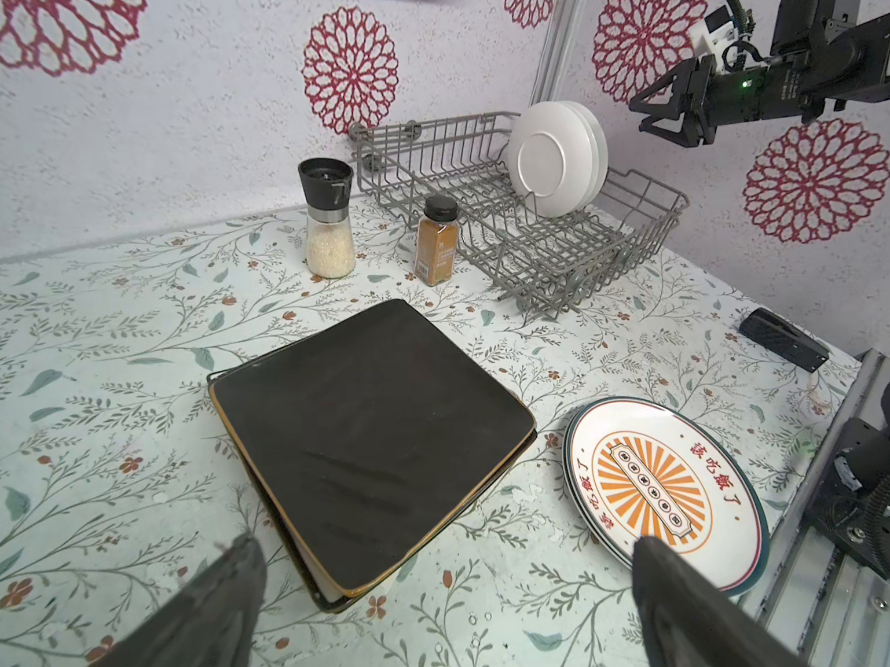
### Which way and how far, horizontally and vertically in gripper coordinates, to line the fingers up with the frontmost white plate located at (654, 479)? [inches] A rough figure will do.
right: 8in, down: 8in

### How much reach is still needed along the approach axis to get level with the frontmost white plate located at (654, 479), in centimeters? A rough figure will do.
21cm

